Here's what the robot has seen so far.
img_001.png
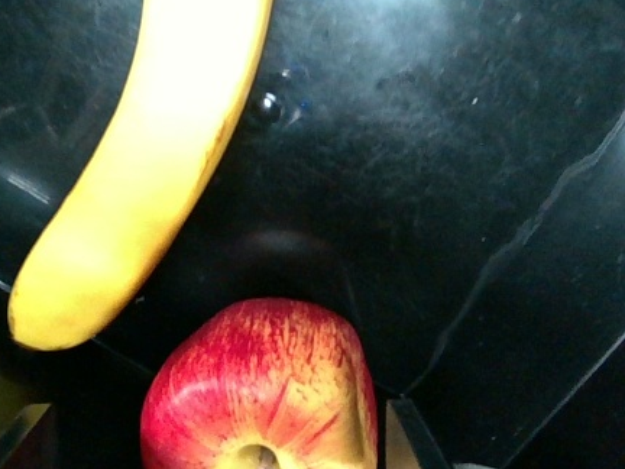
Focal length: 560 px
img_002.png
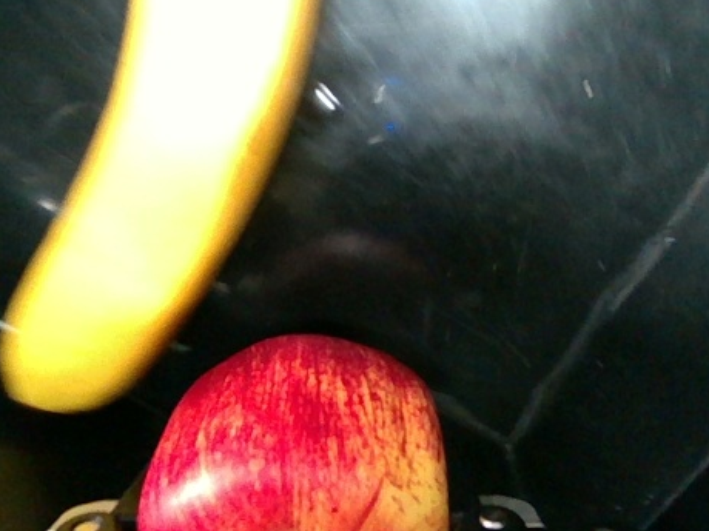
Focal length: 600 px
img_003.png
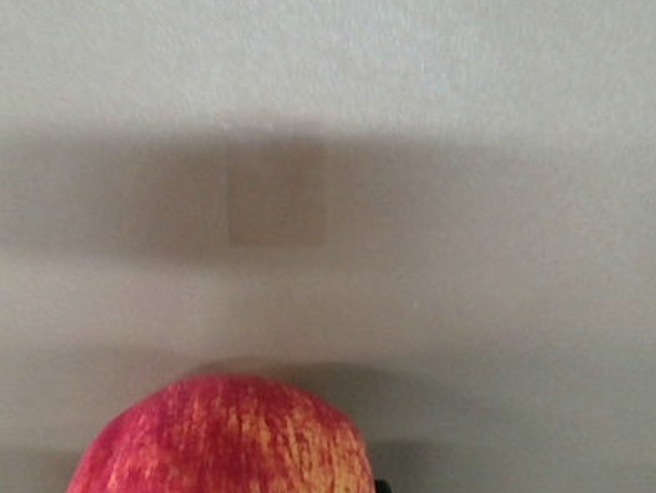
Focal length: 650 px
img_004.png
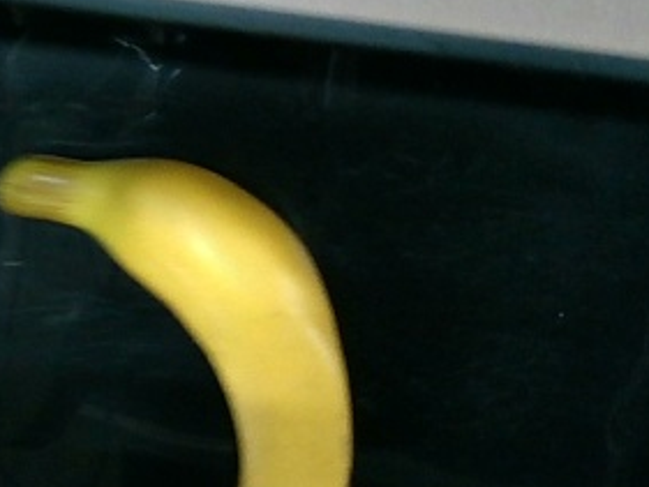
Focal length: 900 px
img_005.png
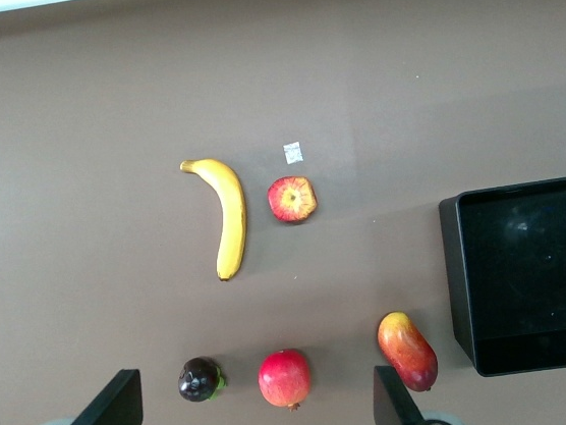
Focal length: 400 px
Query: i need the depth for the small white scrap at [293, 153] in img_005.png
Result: 601 millimeters
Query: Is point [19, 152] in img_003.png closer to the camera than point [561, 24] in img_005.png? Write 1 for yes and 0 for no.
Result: 1
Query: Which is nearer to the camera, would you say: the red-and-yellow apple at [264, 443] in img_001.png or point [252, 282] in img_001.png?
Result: The red-and-yellow apple at [264, 443] in img_001.png
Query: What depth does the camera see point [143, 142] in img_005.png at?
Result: 614 millimeters
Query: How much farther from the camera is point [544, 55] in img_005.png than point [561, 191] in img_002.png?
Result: 419 millimeters
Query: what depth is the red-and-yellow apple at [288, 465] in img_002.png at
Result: 105 millimeters
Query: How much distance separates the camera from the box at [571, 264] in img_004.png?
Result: 277 millimeters
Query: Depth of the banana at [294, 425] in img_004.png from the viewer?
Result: 239 millimeters
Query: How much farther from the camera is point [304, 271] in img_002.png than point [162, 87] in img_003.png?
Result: 29 millimeters
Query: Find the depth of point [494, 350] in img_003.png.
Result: 160 millimeters
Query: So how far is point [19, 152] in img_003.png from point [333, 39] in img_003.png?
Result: 75 millimeters
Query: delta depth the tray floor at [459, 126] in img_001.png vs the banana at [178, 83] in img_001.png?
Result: 44 millimeters
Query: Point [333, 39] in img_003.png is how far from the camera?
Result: 143 millimeters
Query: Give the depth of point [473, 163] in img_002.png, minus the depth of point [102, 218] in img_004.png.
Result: -73 millimeters
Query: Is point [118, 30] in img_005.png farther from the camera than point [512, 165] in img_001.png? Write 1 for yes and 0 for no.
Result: 1
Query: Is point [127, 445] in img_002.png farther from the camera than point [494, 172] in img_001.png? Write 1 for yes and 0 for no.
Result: 0
